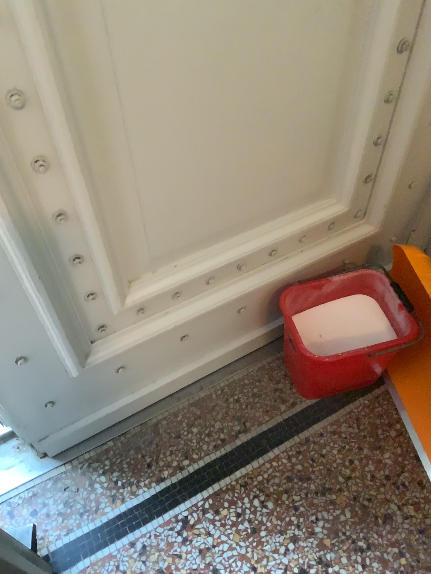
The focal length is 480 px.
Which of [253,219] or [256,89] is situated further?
[253,219]

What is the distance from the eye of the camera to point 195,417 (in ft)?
4.27

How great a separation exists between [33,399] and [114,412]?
0.25 metres

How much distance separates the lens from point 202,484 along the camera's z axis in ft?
3.90

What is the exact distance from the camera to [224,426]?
50.4 inches

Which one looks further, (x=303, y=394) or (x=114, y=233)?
(x=303, y=394)

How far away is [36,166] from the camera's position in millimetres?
704

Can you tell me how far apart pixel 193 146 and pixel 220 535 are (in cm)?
87

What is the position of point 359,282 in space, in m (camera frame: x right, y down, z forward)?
(0.39, 0.00, 1.30)

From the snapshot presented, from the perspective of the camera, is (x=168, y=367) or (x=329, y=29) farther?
(x=168, y=367)

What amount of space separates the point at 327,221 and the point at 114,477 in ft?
2.76

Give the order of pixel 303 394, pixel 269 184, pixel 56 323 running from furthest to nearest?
pixel 303 394, pixel 269 184, pixel 56 323

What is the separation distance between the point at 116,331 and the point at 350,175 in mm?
643

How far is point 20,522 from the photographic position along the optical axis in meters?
1.10

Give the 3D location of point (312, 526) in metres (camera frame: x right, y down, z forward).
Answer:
(0.23, 0.58, 1.12)

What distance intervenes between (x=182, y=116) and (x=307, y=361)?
0.66 meters

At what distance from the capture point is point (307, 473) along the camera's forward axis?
119 centimetres

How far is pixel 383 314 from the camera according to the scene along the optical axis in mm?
1257

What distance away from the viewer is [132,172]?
818 millimetres

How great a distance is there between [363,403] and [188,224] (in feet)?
2.39

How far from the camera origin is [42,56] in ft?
1.96

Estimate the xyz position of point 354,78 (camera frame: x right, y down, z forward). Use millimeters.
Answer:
(272, -394, 927)

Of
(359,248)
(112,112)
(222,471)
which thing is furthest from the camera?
(359,248)
